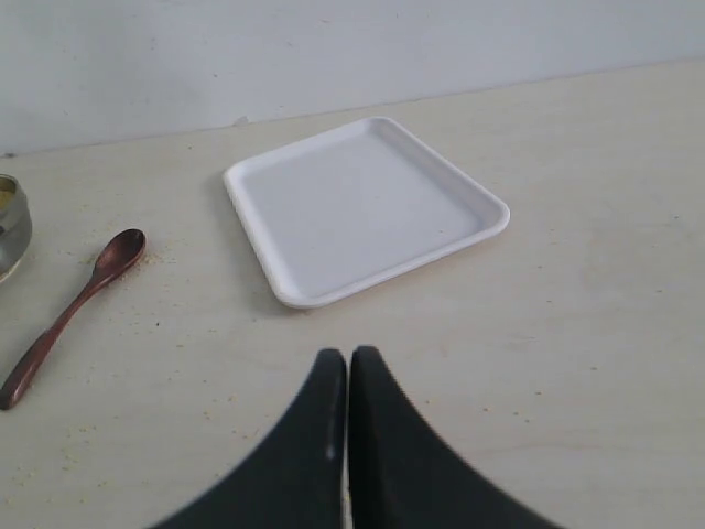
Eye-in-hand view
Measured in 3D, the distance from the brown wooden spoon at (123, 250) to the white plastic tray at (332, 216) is 18.4 centimetres.
